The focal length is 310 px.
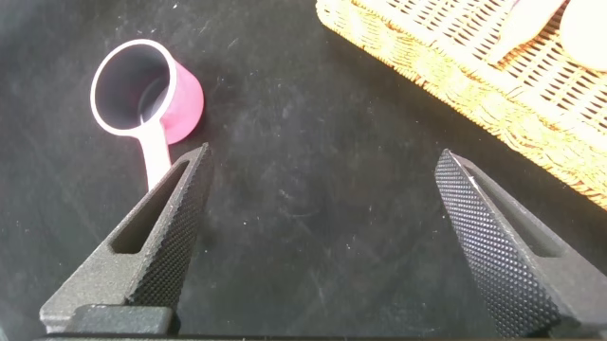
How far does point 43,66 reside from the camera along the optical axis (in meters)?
0.38

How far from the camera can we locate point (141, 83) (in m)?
0.32

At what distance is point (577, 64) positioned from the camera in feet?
0.74

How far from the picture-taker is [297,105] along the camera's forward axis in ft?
0.92

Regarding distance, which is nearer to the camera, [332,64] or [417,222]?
[417,222]

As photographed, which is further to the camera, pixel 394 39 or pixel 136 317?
pixel 394 39

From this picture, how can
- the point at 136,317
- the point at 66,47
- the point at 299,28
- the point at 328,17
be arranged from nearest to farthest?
the point at 136,317 → the point at 328,17 → the point at 299,28 → the point at 66,47

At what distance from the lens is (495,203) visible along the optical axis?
0.09 meters

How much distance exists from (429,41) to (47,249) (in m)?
0.41

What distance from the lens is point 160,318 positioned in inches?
2.50

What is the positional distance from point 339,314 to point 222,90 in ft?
0.76

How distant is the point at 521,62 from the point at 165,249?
0.28m

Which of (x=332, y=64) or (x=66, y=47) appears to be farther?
(x=66, y=47)

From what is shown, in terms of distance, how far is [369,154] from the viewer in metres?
0.26

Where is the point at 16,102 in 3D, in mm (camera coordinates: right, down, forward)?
(-352, -87, 376)

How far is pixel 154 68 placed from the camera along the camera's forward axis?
0.32 m

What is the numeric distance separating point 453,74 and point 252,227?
0.649 feet

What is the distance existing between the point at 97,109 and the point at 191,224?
0.23 metres

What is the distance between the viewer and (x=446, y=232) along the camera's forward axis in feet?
0.76

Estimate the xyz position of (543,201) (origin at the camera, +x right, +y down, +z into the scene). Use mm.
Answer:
(174, 20, 219)

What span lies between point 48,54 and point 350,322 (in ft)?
1.51

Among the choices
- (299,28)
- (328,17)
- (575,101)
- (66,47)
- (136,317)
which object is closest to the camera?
(136,317)

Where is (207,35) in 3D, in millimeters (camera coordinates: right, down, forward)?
(-99, -145, 321)
